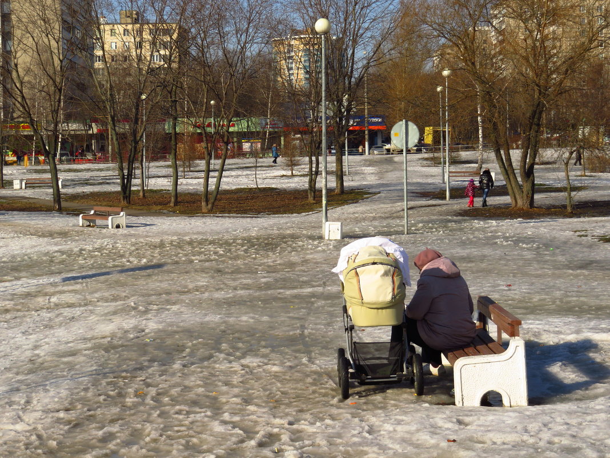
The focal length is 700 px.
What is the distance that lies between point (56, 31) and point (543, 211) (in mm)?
21976

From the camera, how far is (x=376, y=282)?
594 cm

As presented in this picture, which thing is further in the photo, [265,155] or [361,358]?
[265,155]

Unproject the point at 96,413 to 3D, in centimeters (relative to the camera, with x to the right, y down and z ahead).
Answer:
(-179, 157, 599)

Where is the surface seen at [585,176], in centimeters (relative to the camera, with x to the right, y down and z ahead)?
(1798, -334, 4494)

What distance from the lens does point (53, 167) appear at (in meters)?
31.6

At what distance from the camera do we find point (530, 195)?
25375mm

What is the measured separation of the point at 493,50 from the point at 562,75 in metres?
3.29

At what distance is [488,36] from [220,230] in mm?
12196

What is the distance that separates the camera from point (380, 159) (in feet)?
227

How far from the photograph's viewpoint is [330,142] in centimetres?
5453

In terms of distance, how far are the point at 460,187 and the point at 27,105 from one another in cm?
2415

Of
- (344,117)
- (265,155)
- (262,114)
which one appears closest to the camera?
(344,117)

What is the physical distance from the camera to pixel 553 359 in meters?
7.20

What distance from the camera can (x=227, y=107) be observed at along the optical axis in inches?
1272

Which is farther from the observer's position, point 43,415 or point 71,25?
point 71,25

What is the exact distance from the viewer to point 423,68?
58156mm

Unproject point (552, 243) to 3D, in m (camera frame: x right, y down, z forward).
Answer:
(5.93, 0.34, 16.78)

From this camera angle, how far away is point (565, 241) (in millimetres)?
17062

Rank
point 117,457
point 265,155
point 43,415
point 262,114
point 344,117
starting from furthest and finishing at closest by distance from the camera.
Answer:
point 265,155, point 262,114, point 344,117, point 43,415, point 117,457

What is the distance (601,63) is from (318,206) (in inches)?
510

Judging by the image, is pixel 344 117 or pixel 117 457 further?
pixel 344 117

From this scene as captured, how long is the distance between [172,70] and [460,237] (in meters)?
15.4
